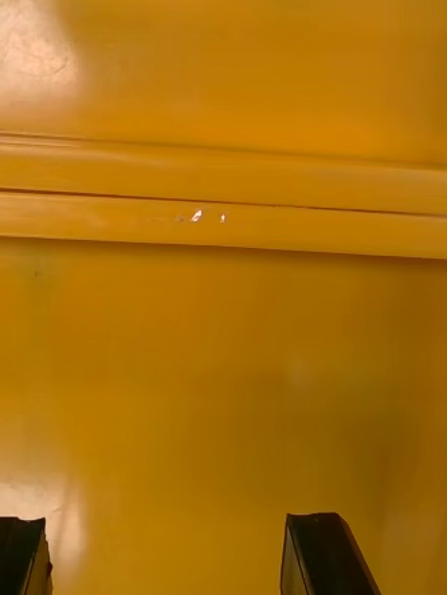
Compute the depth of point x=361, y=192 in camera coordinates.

About 187 mm.

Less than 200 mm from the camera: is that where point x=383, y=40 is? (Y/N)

N.

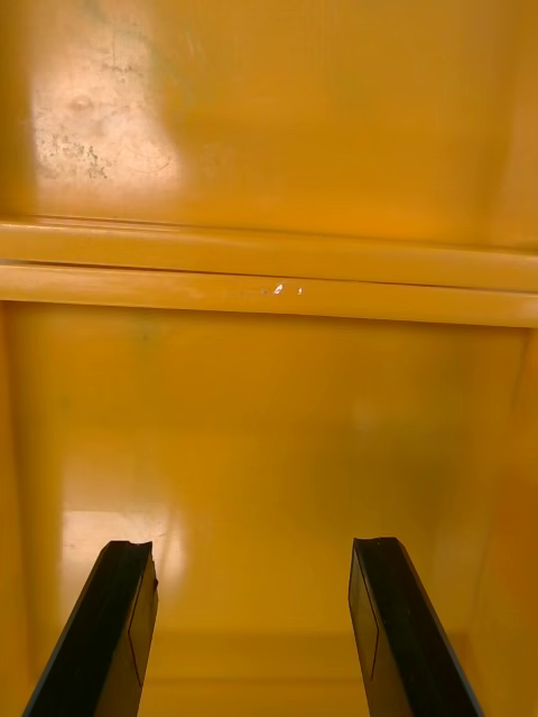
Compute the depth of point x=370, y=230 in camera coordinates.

About 241 mm.

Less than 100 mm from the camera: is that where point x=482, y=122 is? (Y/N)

N.

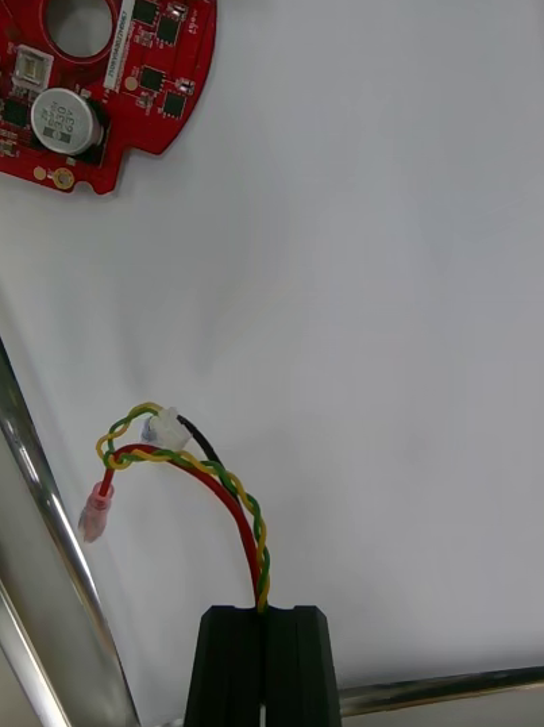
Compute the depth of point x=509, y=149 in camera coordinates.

About 149 mm.

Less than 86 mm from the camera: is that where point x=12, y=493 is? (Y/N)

N.

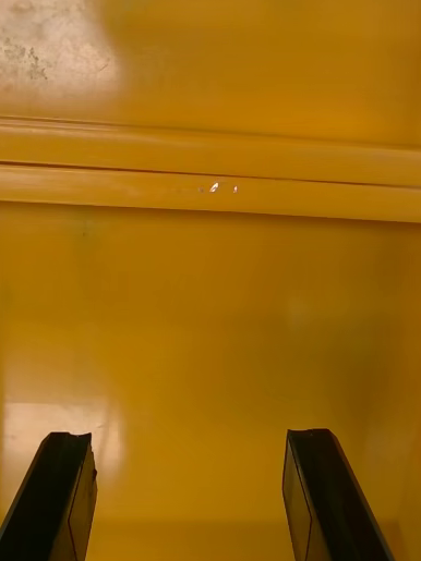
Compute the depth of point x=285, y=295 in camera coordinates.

About 265 mm.

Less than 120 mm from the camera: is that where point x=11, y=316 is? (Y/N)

N.

